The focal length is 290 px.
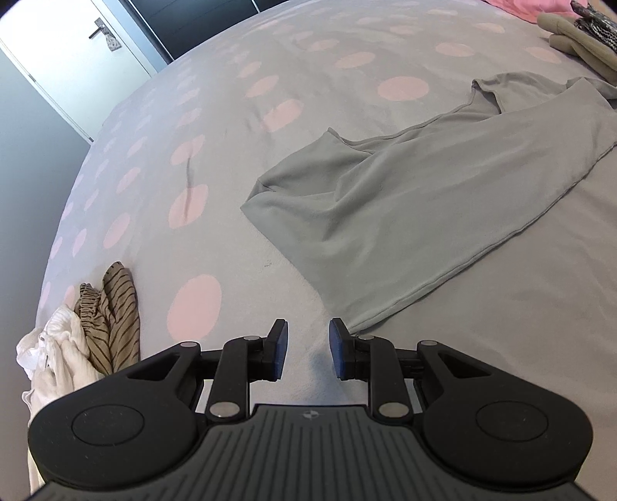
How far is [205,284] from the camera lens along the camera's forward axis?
0.282 meters

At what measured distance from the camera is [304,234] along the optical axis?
26.7cm

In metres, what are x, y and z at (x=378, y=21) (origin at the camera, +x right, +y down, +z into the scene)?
(0.163, -0.577, 0.511)

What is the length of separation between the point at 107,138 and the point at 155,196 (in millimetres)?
716

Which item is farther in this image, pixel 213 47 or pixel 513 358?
pixel 213 47

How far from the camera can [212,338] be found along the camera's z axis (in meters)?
0.249

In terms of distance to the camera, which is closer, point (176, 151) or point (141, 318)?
point (141, 318)

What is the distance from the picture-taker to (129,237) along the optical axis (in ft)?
1.265

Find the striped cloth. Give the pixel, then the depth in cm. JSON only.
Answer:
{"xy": [115, 305], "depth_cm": 30.3}

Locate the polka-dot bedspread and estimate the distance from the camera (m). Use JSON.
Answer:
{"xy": [200, 162], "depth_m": 0.405}

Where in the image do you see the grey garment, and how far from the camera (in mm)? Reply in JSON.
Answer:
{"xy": [416, 200], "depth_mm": 242}

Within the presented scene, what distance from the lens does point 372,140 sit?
0.296m

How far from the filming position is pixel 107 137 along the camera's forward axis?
0.808m

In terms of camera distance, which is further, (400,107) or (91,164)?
(91,164)

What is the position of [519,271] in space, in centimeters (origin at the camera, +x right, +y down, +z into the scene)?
(16.4, 1.1, 18.4)

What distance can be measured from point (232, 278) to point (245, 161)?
6.75 inches

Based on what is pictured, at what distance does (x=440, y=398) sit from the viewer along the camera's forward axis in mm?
61

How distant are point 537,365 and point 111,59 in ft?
8.561

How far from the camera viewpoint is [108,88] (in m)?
1.545

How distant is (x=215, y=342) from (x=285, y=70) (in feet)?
1.664
